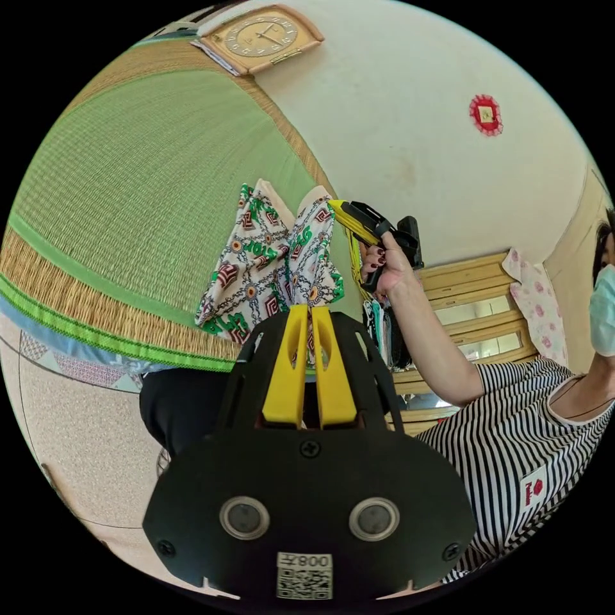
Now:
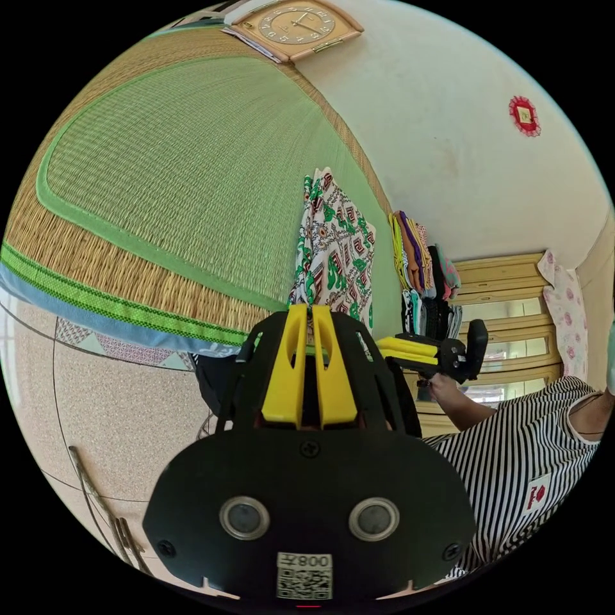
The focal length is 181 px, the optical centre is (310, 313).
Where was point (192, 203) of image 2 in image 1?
[103, 213]
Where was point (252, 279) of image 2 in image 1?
[152, 286]
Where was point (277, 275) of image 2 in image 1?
[183, 282]
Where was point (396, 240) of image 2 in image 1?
[354, 251]
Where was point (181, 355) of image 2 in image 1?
[132, 377]
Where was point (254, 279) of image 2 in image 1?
[155, 286]
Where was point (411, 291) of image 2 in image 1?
[372, 302]
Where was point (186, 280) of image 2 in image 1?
[87, 287]
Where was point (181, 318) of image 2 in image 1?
[79, 324]
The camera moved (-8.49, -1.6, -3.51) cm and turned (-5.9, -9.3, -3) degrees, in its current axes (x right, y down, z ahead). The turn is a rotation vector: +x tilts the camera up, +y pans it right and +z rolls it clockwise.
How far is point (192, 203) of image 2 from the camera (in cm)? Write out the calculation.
Match in image 1: (103, 213)
Lens distortion: too large to triangulate
Estimated depth: about 16.4 cm
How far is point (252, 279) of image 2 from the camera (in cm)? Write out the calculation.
Match in image 1: (152, 286)
Lens distortion: too large to triangulate
Estimated depth: about 22.9 cm
